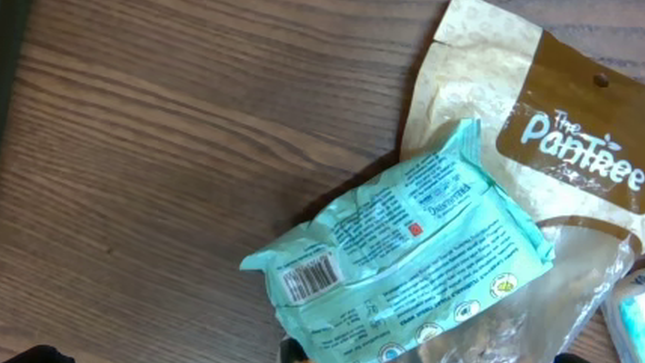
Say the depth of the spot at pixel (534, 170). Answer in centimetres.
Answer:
Around 21.9 centimetres.
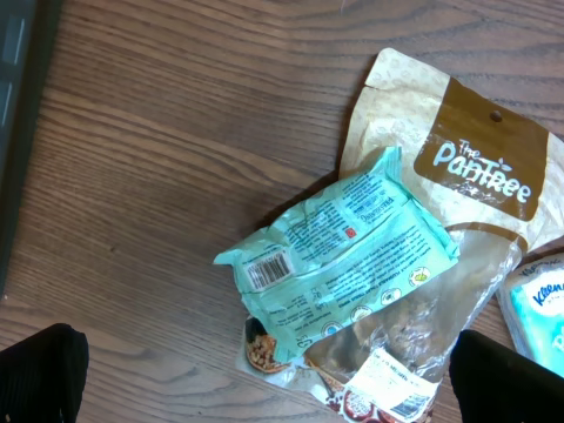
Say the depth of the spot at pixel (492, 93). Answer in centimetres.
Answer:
Around 24.3 centimetres.
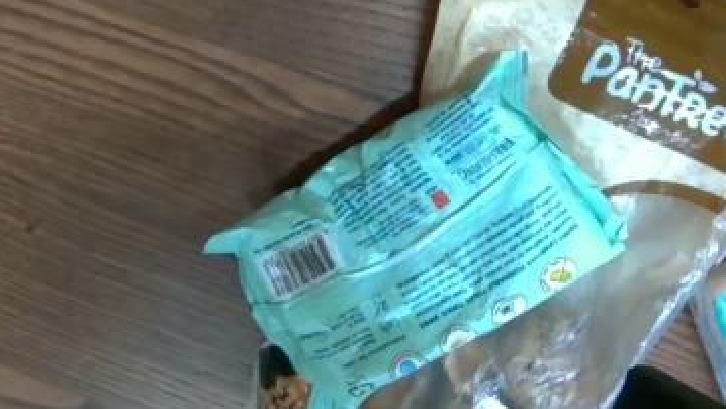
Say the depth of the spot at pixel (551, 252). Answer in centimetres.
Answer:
Around 21.5 centimetres.
